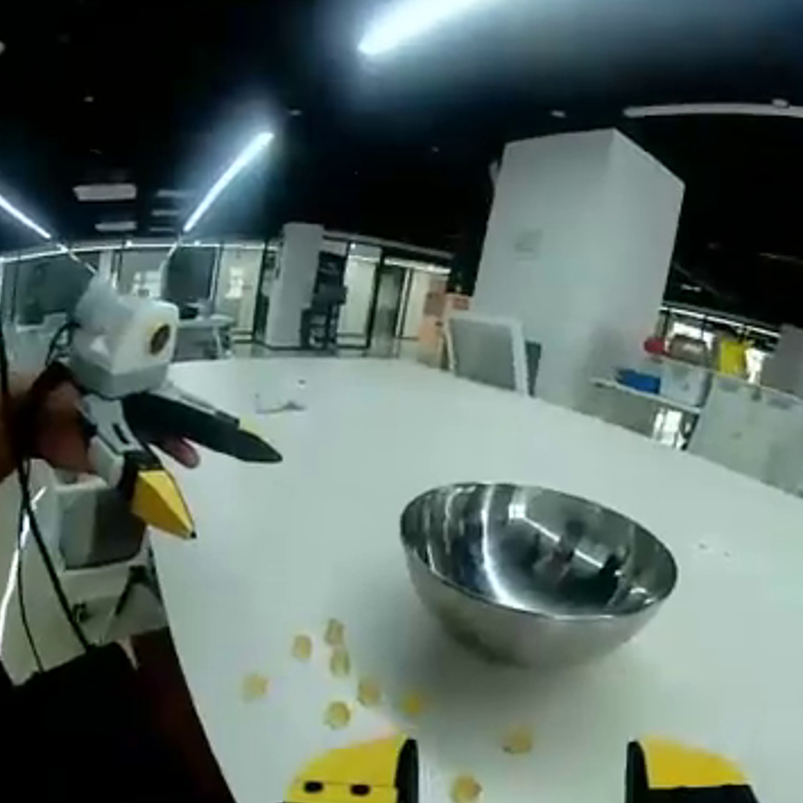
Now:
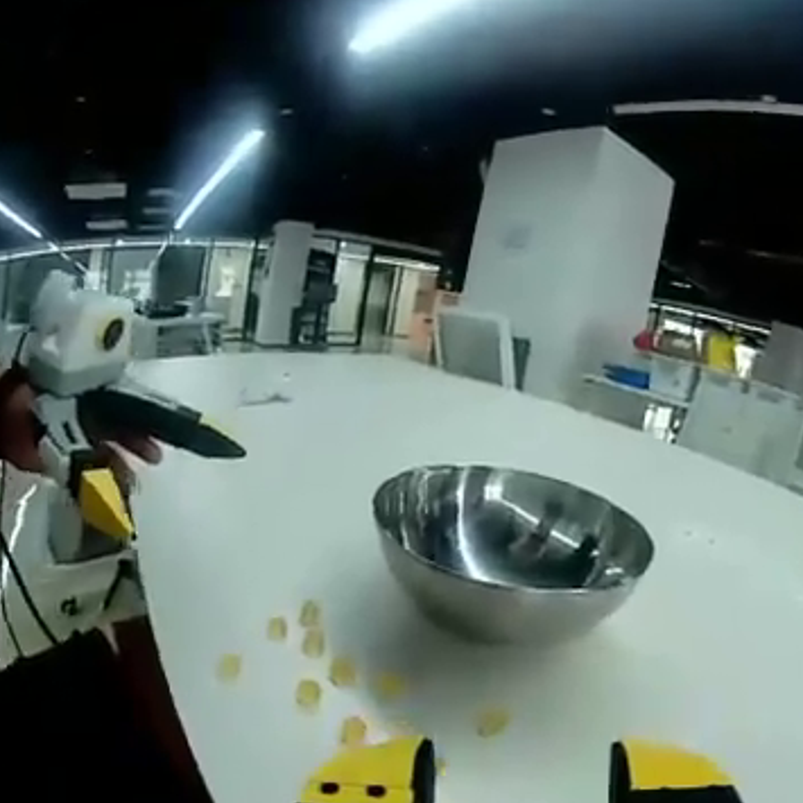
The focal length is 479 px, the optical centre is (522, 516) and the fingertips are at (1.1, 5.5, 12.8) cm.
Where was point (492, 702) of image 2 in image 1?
[517, 722]
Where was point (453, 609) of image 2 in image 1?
[480, 632]
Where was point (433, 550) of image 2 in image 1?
[458, 568]
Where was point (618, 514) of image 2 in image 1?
[642, 534]
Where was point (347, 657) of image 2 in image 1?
[373, 676]
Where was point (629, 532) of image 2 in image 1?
[654, 553]
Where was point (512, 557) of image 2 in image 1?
[536, 576]
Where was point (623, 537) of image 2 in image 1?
[646, 557]
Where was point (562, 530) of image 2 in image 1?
[586, 550]
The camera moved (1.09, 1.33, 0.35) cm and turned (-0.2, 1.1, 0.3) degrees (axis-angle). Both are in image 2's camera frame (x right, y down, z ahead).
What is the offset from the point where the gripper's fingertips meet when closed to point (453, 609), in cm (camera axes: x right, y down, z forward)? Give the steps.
In image 1: (480, 632)
Lens distortion: small
With the camera's turn undone = (480, 632) rotated by (0.2, -1.1, -0.3) degrees = (471, 631)
Disparity in y = 631 - 609 = 22 px
Pixels from centre = 631 - 516 = 115 px
Depth = (focal length * move down - pixels from centre * move ahead) / disparity = (479 * 1.33 - 115 * 0.35) / 22 = (637.07 - 40.25) / 22 = 596.82 / 22 = 27.1 cm
Right of the camera: about -4.0 cm
Down from the camera: about 5.4 cm
From the fingertips = (right, down, depth) - fingertips = (-4.0, 5.4, 27.1) - (1.1, 5.5, 12.8) = (-5.1, -0.1, 14.3) cm
Between the fingers? no
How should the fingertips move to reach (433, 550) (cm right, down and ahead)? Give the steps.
In image 1: (458, 568)
Lens distortion: small
With the camera's turn undone = (458, 568) rotated by (0.2, -1.1, -0.3) degrees = (449, 567)
Disparity in y = 567 - 550 = 17 px
Pixels from centre = 567 - 516 = 51 px
Depth = (focal length * move down - pixels from centre * move ahead) / disparity = (479 * 1.33 - 51 * 0.35) / 17 = (637.07 - 17.85) / 17 = 619.22 / 17 = 36.4 cm
Right of the camera: about -6.9 cm
Down from the camera: about 2.7 cm
From the fingertips = (right, down, depth) - fingertips = (-6.9, 2.7, 36.4) - (1.1, 5.5, 12.8) = (-8.0, -2.8, 23.6) cm
Between the fingers? no
